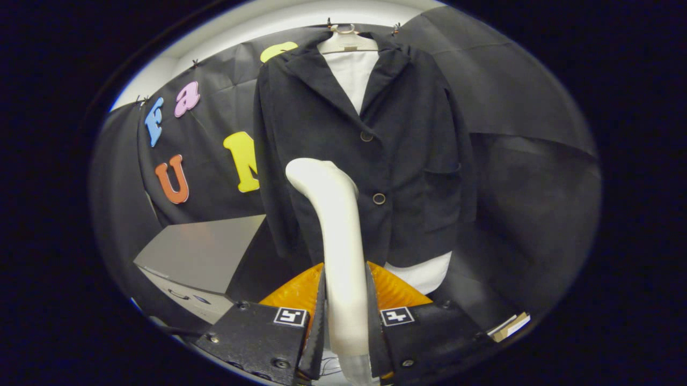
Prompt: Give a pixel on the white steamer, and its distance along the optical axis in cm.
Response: column 338, row 241, 12.5 cm

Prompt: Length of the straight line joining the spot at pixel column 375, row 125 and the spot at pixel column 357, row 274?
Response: Taking depth into account, the spot at pixel column 375, row 125 and the spot at pixel column 357, row 274 are 26.8 cm apart.

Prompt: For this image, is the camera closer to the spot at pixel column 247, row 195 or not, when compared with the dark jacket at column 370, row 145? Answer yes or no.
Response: no

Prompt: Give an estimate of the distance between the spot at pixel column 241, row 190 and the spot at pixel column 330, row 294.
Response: Taking depth into account, the spot at pixel column 241, row 190 and the spot at pixel column 330, row 294 are 79.7 cm apart.

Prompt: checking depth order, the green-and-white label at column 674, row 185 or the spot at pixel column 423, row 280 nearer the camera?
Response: There isn't a green-and-white label in this view.

